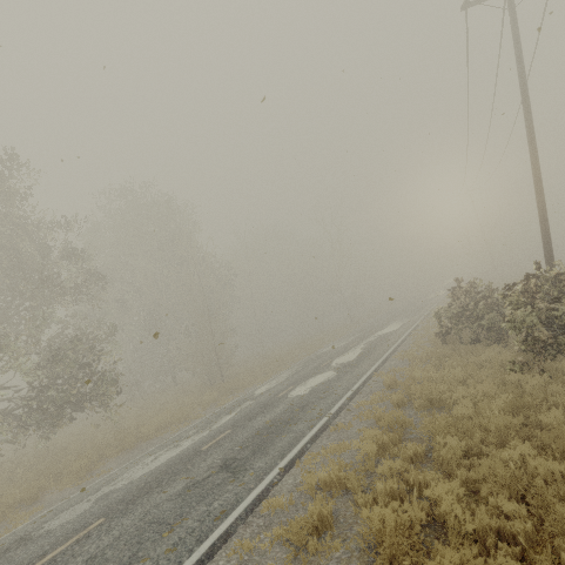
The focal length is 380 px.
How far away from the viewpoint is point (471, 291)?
15.1 metres

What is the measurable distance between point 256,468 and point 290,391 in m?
7.34

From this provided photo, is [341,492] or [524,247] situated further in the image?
[524,247]

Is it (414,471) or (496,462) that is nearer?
(496,462)

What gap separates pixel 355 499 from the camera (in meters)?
6.53

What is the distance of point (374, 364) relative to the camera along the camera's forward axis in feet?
56.6

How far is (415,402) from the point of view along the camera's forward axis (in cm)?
1024

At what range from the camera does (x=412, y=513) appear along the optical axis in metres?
5.05

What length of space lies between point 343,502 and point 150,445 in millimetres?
11395

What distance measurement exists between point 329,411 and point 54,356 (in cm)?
1124

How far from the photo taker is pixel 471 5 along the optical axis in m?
13.1

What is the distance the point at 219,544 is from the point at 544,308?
9433 mm

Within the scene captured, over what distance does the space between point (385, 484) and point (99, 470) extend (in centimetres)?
1244

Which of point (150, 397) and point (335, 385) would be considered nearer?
point (335, 385)

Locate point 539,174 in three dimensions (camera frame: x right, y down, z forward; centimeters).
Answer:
(857, -354, 1249)

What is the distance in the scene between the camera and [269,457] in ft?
31.3

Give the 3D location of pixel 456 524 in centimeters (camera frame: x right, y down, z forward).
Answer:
(232, 324, 491)

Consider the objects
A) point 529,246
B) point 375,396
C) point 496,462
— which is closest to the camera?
point 496,462

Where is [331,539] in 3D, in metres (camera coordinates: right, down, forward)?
(0.77, 4.04, 5.78)

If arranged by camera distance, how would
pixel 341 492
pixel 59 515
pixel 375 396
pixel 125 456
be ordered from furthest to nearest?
1. pixel 125 456
2. pixel 375 396
3. pixel 59 515
4. pixel 341 492

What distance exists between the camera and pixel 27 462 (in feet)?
58.6
